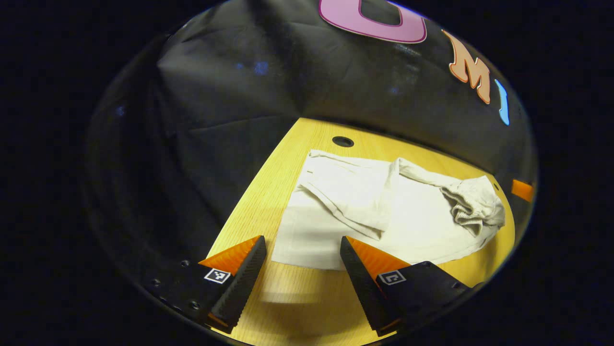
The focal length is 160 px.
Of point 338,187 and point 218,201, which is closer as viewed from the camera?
point 338,187

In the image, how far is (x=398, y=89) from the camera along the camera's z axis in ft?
0.97

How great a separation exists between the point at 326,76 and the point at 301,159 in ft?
0.86

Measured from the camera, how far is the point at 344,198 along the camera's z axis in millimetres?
215

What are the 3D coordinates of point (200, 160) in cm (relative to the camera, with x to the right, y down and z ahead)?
(-33.1, -5.3, 39.7)

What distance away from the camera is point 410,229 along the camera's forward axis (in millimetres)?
181

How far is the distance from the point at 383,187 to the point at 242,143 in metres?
0.39

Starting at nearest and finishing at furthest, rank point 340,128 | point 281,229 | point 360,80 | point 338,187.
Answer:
point 281,229 < point 338,187 < point 360,80 < point 340,128

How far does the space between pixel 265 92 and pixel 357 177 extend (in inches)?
13.11

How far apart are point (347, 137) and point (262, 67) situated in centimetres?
31.1

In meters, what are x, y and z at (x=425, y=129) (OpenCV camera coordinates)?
(0.384, -0.169, 0.363)

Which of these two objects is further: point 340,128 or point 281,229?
point 340,128

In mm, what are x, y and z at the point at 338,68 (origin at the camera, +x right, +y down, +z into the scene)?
(81, -306, 291)

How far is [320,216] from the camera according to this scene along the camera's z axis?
0.646 feet

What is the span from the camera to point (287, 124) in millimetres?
428

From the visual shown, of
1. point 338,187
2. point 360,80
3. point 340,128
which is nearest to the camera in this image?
point 338,187

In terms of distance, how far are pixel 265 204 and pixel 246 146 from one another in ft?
0.97

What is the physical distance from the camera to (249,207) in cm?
19.6

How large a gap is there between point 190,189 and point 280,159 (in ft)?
1.25

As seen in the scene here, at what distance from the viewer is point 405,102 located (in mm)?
321

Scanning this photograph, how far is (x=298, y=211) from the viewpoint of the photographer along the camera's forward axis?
201 mm

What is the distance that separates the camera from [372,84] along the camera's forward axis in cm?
30.9

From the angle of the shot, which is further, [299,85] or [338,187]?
[299,85]
